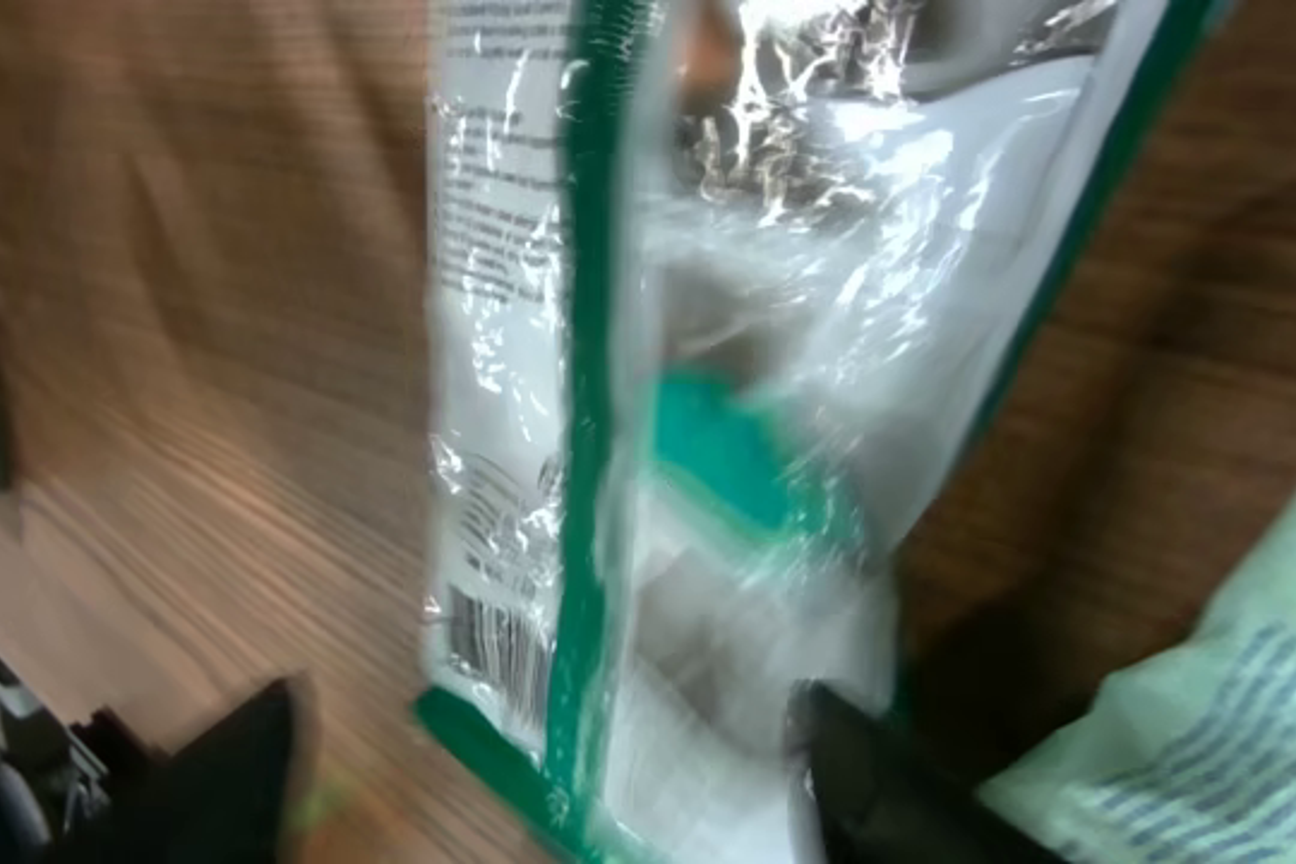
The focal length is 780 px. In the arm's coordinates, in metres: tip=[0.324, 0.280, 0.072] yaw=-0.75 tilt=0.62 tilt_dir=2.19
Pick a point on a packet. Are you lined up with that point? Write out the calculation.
Packet: pixel (766, 193)
Where the gripper would land if lowered straight down: (786, 498)
Gap right in the picture: about -0.004 m
Gap up in the picture: about 0.060 m
Picture right, in the arm's axes = (cos(yaw), sin(yaw)) = (cos(-0.75), sin(-0.75)) = (0.732, -0.682)
Picture up, in the arm's axes = (-sin(yaw), cos(yaw)) = (0.682, 0.732)
Move = gap right * picture right + gap up * picture up = -0.004 * (0.732, -0.682) + 0.060 * (0.682, 0.732) = (0.038, 0.047) m
New position = tip + move = (0.324, 0.280) + (0.038, 0.047) = (0.362, 0.327) m
Distance to move = sqrt(0.038^2 + 0.047^2) = 0.060 m
Lined up (within 0.02 m)? 0.060 >= 0.02, so no
